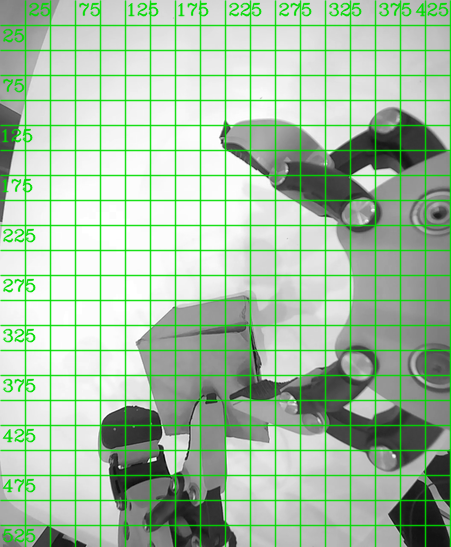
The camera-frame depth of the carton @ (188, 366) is 13.7 centimeters.
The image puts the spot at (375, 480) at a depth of 23.9 centimeters.
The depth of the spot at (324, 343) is 21.6 centimeters.
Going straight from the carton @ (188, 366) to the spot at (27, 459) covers 40.3 centimeters.
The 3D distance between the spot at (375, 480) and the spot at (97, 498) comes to 40.8 centimeters.
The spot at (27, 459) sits 30.1 centimeters from the camera.
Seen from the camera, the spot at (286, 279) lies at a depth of 20.9 centimeters.
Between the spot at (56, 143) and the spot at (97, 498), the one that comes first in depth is the spot at (56, 143).
